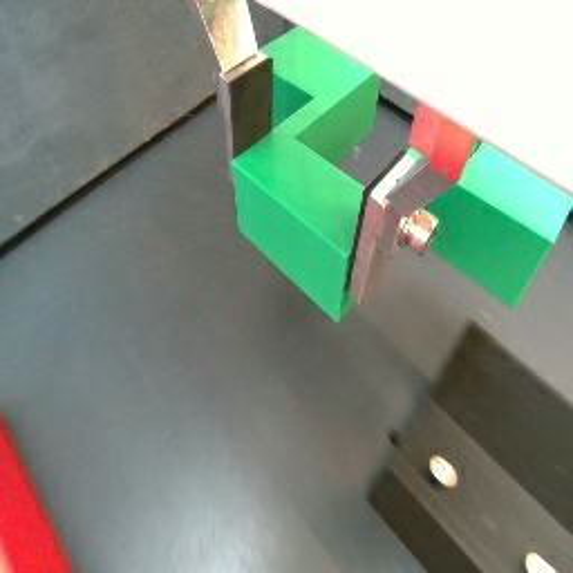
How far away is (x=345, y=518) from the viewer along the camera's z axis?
18.0cm

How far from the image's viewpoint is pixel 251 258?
256 millimetres

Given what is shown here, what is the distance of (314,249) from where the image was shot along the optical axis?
0.465 ft

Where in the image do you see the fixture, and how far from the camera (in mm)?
(498,459), 184 mm

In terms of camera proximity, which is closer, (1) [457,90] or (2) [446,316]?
(1) [457,90]

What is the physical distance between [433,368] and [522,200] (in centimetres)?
9.5

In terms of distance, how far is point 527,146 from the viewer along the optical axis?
6.1cm

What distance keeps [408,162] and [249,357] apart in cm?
13.8

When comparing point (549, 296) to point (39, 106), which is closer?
point (549, 296)

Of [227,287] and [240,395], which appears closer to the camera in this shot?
[240,395]

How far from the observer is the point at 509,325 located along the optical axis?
0.751 feet

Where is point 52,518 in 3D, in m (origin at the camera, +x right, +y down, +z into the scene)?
(-0.118, 0.090, 0.180)

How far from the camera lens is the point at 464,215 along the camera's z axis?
15.7cm

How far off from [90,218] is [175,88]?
118 mm

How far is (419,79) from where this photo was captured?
6.8 cm

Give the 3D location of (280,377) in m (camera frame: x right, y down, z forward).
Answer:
(0.001, 0.041, 0.215)

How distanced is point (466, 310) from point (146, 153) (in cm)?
27.6

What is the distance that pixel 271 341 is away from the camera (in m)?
0.226
